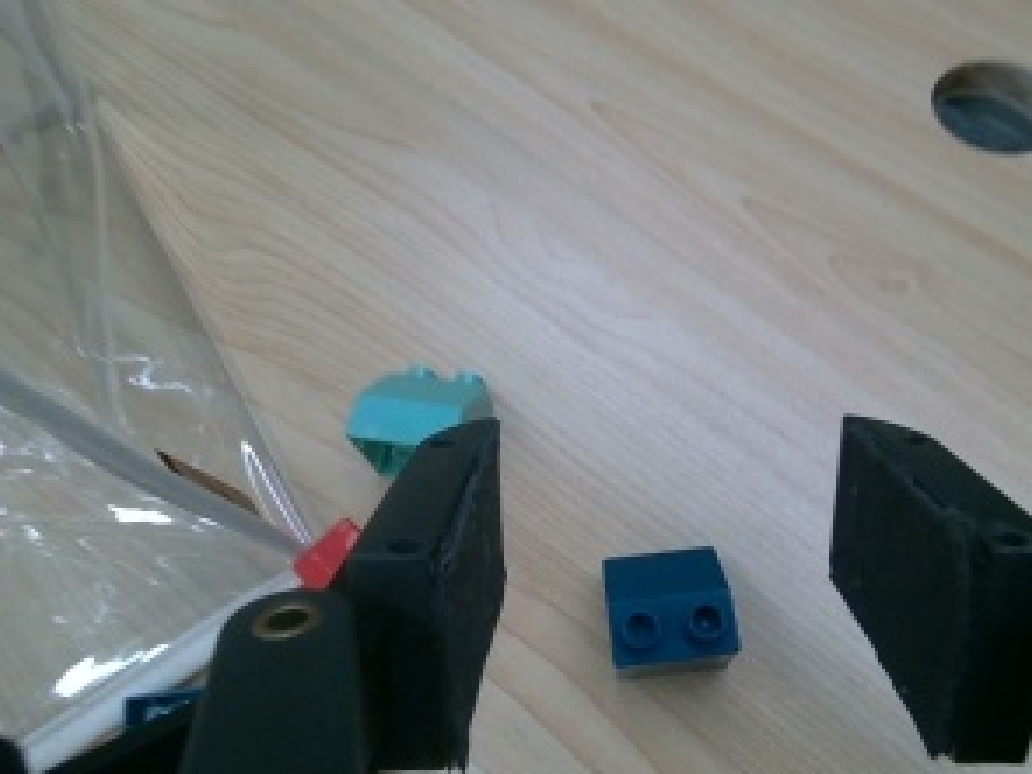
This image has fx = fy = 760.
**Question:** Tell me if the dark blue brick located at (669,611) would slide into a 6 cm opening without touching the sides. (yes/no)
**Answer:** Yes.

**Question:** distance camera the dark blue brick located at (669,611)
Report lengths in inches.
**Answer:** 7.5

